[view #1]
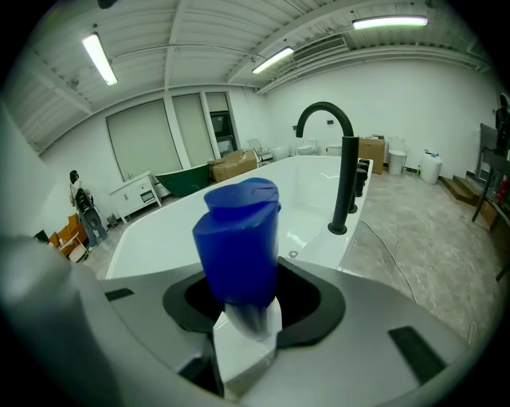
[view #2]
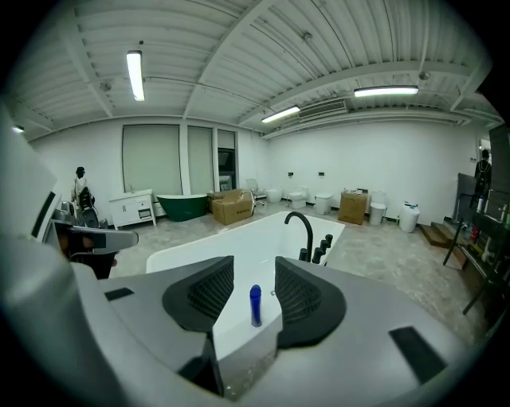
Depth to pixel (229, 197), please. From the lens, pixel (229, 197) is about 9.2 ft away.
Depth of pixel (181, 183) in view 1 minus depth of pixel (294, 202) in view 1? Along the optical axis, pixel (181, 183) in view 1 lies beyond pixel (294, 202) in view 1 by 4.2 ft.
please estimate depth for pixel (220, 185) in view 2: The picture puts pixel (220, 185) in view 2 at a depth of 13.3 ft.
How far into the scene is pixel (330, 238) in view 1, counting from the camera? In camera coordinates, pixel (330, 238) in view 1 has a depth of 0.7 ft.
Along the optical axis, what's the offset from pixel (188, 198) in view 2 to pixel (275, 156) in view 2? The offset in depth of pixel (275, 156) in view 2 relative to pixel (188, 198) in view 2 is 6.6 ft.
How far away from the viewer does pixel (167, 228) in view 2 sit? The scene depth at pixel (167, 228) in view 2 is 7.4 ft.
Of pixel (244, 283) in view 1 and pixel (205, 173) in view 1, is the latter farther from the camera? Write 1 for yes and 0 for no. 1
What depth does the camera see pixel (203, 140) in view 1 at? Pixel (203, 140) in view 1 lies at roughly 10.3 ft from the camera.
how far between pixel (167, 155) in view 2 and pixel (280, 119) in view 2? A straight line from pixel (167, 155) in view 2 to pixel (280, 119) in view 2 would be 12.1 ft long.
